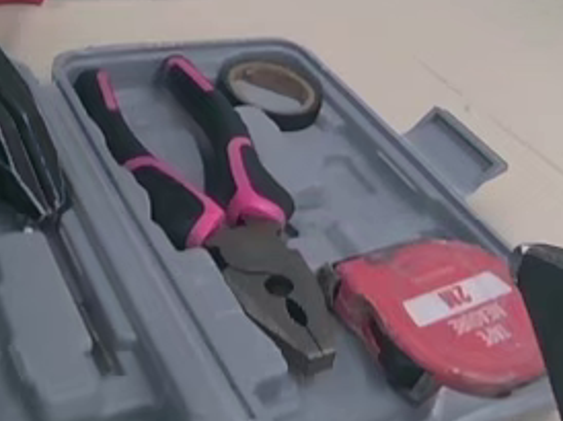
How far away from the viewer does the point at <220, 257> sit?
246 millimetres

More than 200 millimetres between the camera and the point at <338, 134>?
yep

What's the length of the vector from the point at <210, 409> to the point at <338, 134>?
160 millimetres

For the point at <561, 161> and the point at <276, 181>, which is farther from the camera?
the point at <561, 161>

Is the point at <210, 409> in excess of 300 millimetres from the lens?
nope

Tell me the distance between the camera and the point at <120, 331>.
213 millimetres

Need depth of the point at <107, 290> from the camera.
224 millimetres

